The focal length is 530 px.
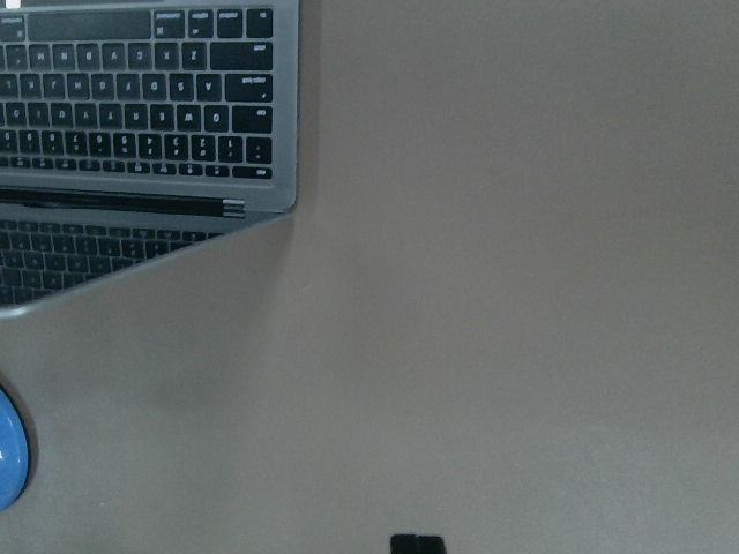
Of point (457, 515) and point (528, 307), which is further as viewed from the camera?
point (457, 515)

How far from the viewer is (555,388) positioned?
328 millimetres

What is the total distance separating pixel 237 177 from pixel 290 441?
7.34 inches

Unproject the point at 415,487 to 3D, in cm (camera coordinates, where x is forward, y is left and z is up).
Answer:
(36.3, -3.0, -14.4)

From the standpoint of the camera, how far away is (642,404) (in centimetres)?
31.8

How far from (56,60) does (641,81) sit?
0.365 m

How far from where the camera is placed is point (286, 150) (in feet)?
1.085

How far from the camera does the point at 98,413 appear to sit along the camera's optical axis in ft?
1.354

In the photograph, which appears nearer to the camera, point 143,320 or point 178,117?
point 178,117

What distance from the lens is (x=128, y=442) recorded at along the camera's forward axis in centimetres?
41.1

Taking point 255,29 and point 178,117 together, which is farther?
point 178,117

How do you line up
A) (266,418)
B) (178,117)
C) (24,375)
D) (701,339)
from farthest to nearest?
(24,375)
(266,418)
(178,117)
(701,339)

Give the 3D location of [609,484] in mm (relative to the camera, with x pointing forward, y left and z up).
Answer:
(332, -148, -130)

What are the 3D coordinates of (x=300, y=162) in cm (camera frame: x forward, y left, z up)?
(33.8, 4.4, 7.2)

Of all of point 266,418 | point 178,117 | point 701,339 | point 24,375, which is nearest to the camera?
point 701,339

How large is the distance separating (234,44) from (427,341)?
0.720 ft

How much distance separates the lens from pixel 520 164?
308 millimetres

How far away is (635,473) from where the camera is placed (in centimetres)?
32.7

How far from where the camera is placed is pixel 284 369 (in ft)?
1.210

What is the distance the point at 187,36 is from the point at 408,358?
0.246m

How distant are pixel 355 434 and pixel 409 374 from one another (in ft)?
0.195

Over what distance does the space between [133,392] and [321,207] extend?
20.7 centimetres

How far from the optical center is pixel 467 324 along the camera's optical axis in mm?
334
